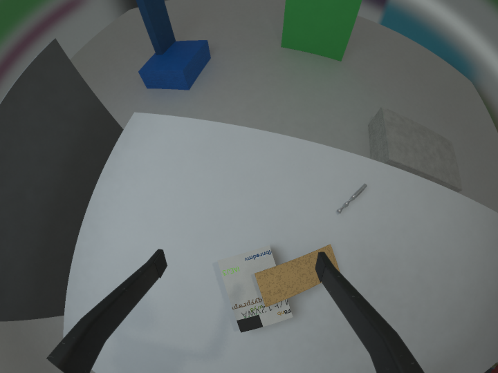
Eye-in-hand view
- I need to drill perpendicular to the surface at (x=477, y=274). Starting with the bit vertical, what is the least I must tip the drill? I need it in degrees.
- 0°
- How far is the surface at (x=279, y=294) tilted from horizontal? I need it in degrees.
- 14°
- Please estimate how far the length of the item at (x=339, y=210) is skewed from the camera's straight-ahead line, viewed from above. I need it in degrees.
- 56°
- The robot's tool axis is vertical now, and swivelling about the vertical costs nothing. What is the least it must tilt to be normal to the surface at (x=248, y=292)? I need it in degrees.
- 0°
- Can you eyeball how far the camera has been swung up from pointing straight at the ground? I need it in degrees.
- 21°
